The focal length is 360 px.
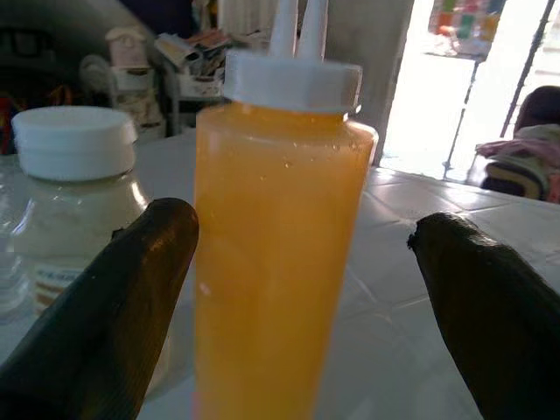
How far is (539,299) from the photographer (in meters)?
0.062

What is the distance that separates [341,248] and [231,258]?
3.4 centimetres

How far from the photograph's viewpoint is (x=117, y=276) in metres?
0.064

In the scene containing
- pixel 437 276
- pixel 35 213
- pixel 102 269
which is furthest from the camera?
pixel 35 213

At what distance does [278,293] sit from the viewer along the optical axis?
0.098 m

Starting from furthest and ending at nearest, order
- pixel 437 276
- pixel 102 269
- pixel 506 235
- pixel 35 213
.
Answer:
pixel 506 235 > pixel 35 213 > pixel 437 276 > pixel 102 269

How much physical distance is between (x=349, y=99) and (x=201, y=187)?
0.046m

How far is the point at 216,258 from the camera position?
0.101m

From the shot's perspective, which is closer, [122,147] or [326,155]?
[326,155]

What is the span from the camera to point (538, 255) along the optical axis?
14.30 inches

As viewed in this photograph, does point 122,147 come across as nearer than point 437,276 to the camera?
No

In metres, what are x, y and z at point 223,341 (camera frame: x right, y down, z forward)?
(-0.017, 0.043, 0.110)

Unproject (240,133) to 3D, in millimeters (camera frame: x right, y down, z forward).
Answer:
(-9, -17, 84)

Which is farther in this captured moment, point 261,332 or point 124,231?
point 261,332

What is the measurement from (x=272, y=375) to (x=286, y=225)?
54 millimetres

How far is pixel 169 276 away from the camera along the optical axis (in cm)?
8.0

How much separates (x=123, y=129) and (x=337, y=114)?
0.089 meters

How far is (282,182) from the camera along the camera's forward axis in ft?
0.281

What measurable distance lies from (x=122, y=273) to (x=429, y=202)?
0.461 meters

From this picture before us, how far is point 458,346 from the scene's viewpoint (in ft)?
0.266

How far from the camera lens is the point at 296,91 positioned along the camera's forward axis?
0.083 metres

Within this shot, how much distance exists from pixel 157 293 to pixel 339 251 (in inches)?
2.20

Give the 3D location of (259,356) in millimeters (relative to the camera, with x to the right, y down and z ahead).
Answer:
(-6, 47, 109)
